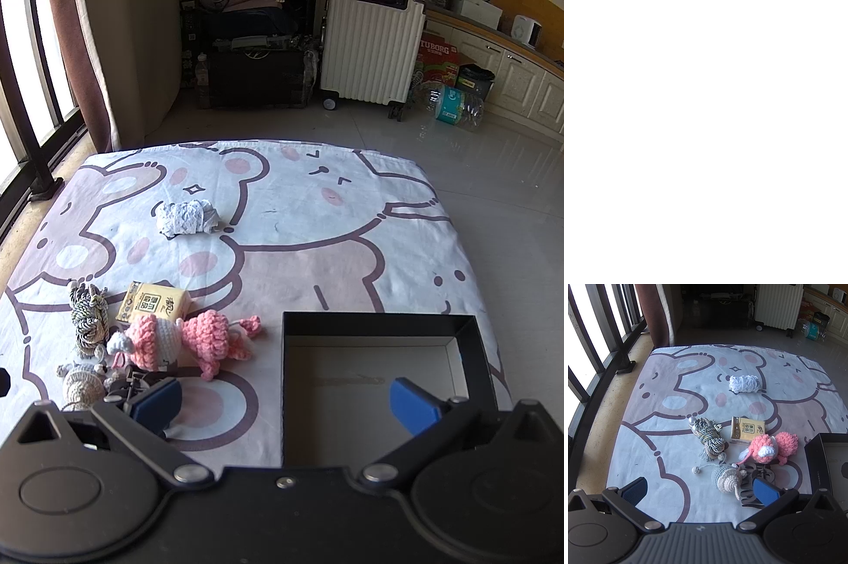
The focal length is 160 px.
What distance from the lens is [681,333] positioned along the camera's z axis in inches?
39.60

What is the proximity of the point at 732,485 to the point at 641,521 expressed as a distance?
0.674ft

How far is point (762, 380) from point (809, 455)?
10.13 inches

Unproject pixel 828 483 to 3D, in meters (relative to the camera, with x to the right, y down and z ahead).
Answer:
(0.231, 0.104, 0.225)

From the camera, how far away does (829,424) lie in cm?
37.4

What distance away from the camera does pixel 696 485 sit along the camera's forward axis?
0.957 feet

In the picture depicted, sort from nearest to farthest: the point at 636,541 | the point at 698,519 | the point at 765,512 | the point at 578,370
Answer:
the point at 636,541 → the point at 765,512 → the point at 698,519 → the point at 578,370

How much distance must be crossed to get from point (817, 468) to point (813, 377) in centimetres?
38.4

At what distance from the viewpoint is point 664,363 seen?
51.0cm

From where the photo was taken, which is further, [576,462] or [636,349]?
[636,349]

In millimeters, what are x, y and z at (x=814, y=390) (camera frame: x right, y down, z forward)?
(361, -125, 453)

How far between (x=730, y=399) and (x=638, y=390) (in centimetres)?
27.0

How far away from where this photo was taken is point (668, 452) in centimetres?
33.2

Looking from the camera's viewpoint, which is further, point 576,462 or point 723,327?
point 723,327

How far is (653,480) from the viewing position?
0.979 feet

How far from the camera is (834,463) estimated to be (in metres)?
0.31

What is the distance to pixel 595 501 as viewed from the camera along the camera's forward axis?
2.75 inches

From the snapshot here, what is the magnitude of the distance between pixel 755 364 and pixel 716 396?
21.3cm

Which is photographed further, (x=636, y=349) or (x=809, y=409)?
(x=636, y=349)

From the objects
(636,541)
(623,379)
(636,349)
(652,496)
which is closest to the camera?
(636,541)

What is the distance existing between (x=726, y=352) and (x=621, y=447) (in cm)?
45.5

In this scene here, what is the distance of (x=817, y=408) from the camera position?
40.6 centimetres

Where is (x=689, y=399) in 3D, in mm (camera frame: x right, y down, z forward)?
(-48, -63, 411)
